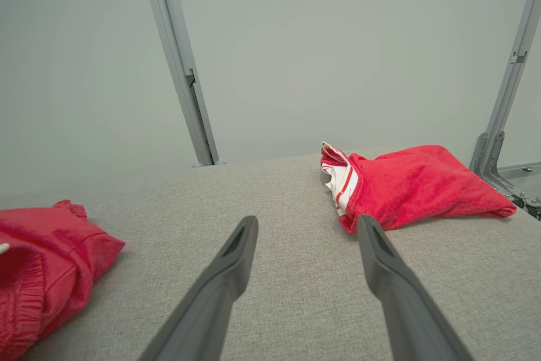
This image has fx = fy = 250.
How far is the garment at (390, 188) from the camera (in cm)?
29.8
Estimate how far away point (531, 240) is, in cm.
25.8
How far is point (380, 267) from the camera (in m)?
0.08
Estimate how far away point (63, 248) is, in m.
0.19
